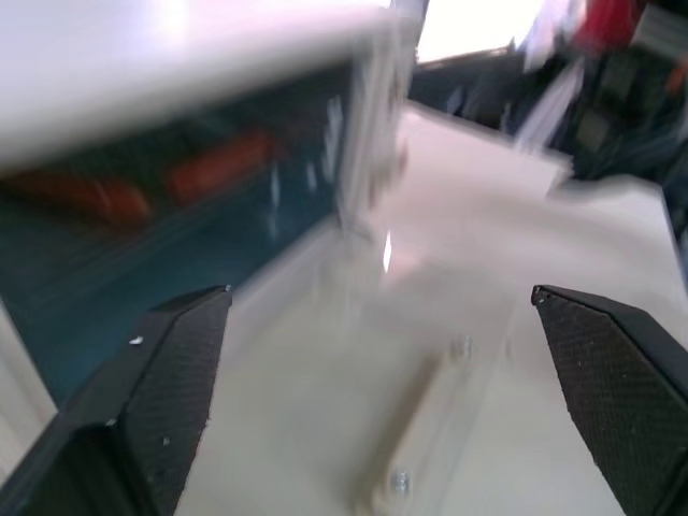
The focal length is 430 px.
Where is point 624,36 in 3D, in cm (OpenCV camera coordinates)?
(15.0, -12.0, 22.4)

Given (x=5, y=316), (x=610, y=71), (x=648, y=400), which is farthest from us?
(x=610, y=71)

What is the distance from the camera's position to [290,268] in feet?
1.04

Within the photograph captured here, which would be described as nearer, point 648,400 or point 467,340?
point 648,400

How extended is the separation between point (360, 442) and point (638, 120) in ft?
0.76

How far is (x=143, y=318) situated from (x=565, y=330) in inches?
3.35

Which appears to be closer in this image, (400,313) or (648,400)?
(648,400)

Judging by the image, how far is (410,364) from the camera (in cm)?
27.0

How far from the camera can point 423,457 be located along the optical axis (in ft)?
0.74

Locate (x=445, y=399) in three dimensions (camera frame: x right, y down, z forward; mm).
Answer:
(61, 85, 255)

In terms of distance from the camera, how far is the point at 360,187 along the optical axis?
1.162 feet

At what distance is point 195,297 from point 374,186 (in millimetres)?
301

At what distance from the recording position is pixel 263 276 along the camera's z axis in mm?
303

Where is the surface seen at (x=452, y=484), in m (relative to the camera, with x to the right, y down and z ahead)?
(0.056, 0.118, 0.219)

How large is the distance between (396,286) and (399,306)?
20 millimetres

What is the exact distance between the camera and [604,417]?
76mm

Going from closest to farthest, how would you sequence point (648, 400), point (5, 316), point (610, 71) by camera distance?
1. point (648, 400)
2. point (5, 316)
3. point (610, 71)

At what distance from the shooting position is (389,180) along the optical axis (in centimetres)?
42.3

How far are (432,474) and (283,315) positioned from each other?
0.432 ft

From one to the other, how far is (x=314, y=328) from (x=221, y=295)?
0.613 ft

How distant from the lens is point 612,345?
0.07 meters

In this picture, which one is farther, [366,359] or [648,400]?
[366,359]

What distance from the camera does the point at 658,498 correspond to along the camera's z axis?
0.06 m
